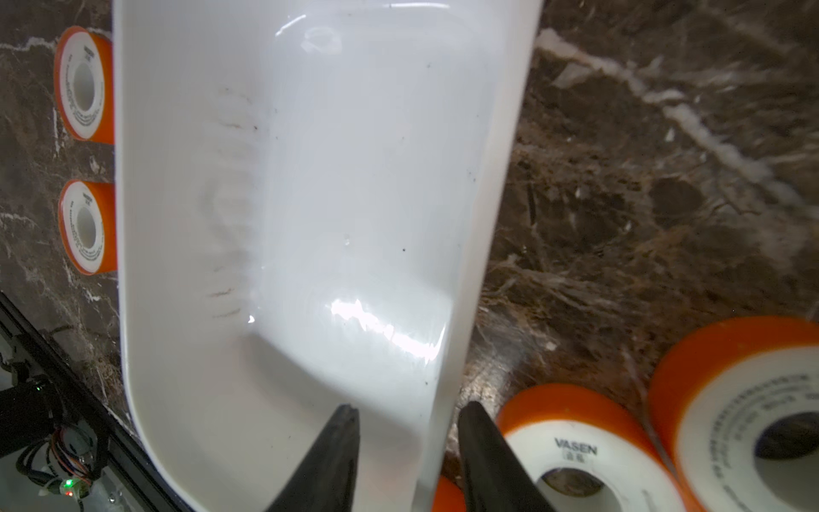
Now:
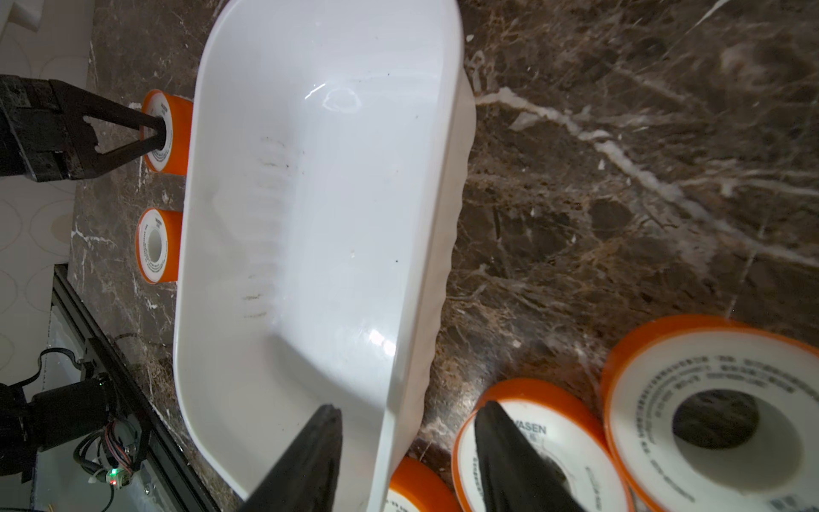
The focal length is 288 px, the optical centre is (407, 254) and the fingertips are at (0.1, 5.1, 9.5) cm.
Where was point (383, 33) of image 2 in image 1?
out of view
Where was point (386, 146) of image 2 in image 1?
[389, 104]
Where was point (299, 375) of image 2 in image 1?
[286, 380]
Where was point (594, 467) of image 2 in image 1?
[653, 490]
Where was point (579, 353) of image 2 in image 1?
[625, 356]
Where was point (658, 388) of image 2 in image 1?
[741, 408]
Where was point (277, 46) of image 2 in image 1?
out of view
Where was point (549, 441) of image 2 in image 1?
[600, 462]
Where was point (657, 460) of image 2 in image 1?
[731, 486]
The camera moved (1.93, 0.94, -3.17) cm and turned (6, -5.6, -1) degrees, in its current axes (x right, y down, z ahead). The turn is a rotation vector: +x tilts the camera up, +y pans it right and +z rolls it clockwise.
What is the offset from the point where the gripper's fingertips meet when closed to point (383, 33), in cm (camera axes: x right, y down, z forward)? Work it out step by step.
Same point in image 1: out of view, so can't triangulate
Depth ≈ 15.3 cm
Right of the camera ≈ -1.3 cm
Down from the camera ≈ -11.0 cm
Offset = (right, down, depth) - fingertips = (-1.3, -11.0, 15.3) - (0.1, 5.1, 9.5) = (-1.4, -16.1, 5.8) cm
Is that point where the fingertips would close? no
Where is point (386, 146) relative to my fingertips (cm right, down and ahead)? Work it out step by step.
Same point in image 1: (389, 104)
Lens distortion: small
Without the rotation = (389, 104) rotated by (-6, 5.6, 1) degrees = (420, 141)
Parallax in x = 420 - 386 = 34 px
Pixels from centre = 420 - 407 = 13 px
Depth = (focal length * move right - pixels from centre * move ahead) / parallax = (288 * 1.93 - 13 * (-3.17)) / 34 = (555.84 - (-41.21)) / 34 = 597.05 / 34 = 17.6 cm
Right of the camera ≈ -1.3 cm
Down from the camera ≈ -6.2 cm
Offset = (right, down, depth) - fingertips = (-1.3, -6.2, 17.6) - (0.1, 5.1, 9.5) = (-1.4, -11.3, 8.1) cm
Is that point where the fingertips would close? no
